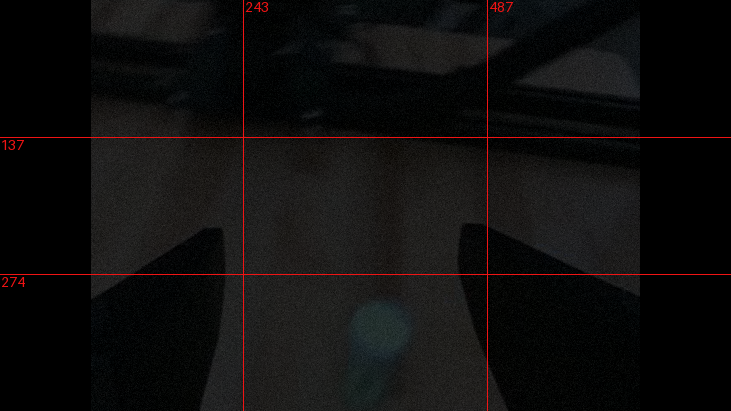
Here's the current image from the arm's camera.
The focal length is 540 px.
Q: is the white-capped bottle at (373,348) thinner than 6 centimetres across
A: Yes.
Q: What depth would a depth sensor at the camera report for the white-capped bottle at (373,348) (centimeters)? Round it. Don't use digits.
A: Twenty-four centimetres.
